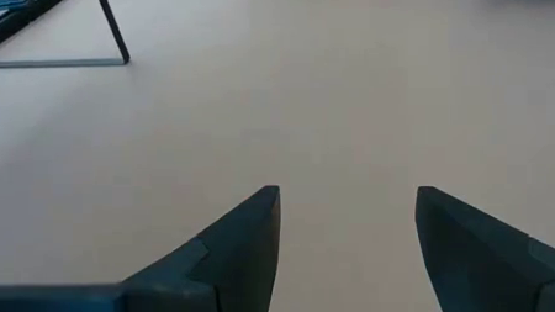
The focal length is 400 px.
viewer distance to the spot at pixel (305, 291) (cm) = 21
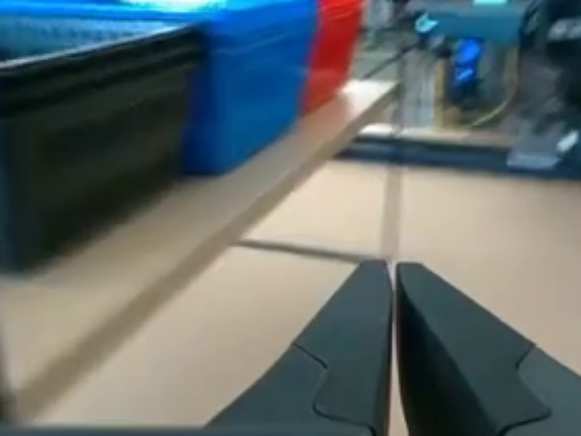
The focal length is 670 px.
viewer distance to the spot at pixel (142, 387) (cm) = 35
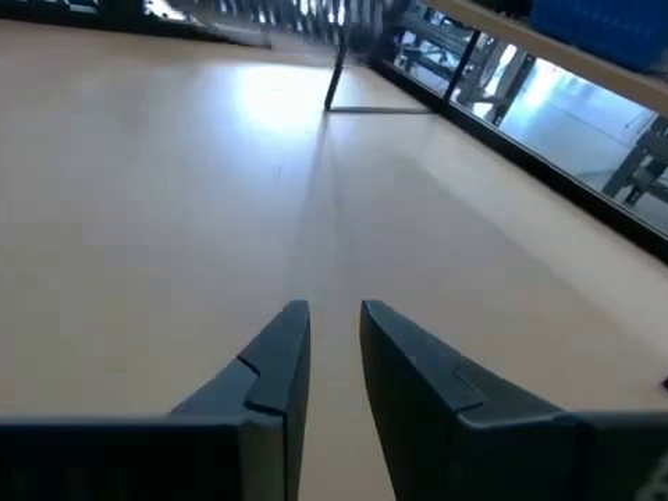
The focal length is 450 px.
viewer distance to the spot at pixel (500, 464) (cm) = 5
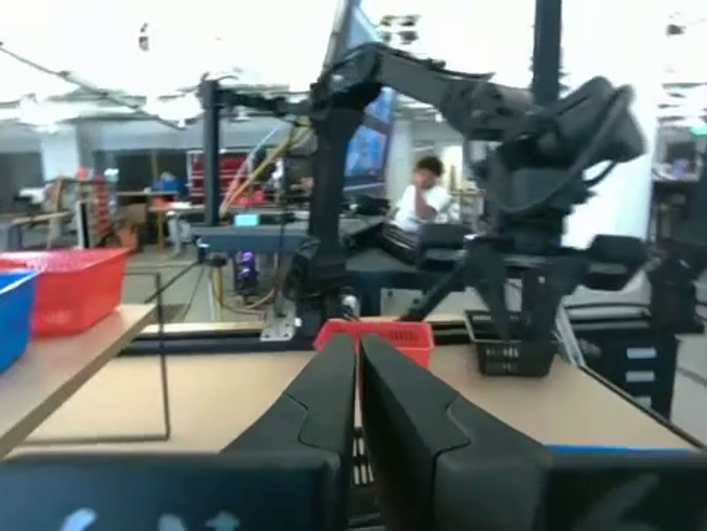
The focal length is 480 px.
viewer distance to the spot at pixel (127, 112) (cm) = 379
